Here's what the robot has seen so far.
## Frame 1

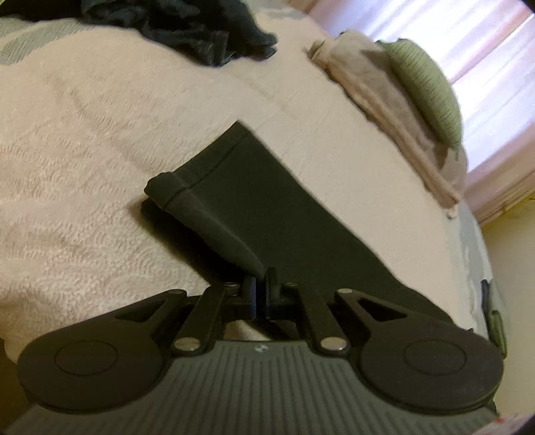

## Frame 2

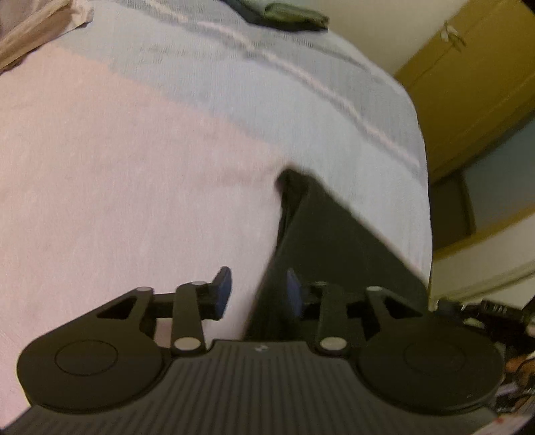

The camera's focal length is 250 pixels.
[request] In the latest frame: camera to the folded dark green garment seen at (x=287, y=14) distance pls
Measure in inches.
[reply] approximately 18.3in
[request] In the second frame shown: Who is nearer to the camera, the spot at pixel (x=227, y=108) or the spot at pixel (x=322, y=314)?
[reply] the spot at pixel (x=322, y=314)
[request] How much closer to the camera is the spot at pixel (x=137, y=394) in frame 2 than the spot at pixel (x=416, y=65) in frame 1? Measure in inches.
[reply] 19.6in
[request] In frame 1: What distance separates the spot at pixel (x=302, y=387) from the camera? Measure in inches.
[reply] approximately 1.8in
